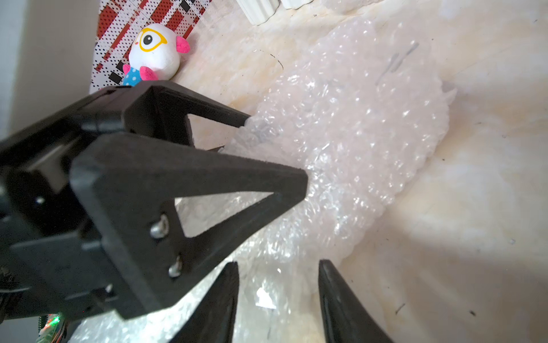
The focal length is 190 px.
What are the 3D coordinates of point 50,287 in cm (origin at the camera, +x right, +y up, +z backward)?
(-7.2, -3.6, -6.1)

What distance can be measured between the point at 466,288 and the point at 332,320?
8.4cm

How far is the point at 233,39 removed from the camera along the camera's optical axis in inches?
14.31

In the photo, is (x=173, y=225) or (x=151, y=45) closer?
(x=173, y=225)

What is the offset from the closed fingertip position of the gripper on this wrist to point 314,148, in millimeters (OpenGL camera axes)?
(20, 61, -6)

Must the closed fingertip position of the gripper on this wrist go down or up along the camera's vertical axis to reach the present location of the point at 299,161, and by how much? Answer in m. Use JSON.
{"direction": "up", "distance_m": 0.054}

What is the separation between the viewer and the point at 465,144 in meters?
0.12

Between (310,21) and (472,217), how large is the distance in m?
0.27

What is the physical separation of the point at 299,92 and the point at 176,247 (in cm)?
9.6

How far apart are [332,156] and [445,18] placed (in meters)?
0.17

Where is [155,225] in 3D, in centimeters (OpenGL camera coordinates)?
(-3.9, -1.7, -6.2)

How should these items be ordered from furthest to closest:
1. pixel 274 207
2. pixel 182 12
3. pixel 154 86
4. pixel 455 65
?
pixel 182 12, pixel 455 65, pixel 154 86, pixel 274 207

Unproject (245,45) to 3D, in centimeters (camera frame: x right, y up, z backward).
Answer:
(-5.2, 19.7, -32.9)

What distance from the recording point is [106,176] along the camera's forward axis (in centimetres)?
4.9

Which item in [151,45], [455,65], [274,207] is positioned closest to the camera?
[274,207]

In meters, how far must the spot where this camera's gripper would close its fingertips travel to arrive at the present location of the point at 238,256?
0.02

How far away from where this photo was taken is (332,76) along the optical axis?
0.11m

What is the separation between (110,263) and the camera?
6.1 cm

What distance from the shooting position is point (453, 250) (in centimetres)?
11.1

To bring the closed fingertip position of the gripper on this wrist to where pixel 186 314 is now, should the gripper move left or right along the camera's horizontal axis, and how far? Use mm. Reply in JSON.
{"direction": "left", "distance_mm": 47}

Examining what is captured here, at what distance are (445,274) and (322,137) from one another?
0.336ft

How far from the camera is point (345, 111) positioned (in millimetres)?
101

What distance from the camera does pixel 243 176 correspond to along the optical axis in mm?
74

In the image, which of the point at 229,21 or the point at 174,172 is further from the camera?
the point at 229,21

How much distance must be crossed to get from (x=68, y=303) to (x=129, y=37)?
584 millimetres

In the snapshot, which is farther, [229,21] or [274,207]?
[229,21]

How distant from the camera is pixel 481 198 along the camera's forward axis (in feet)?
0.36
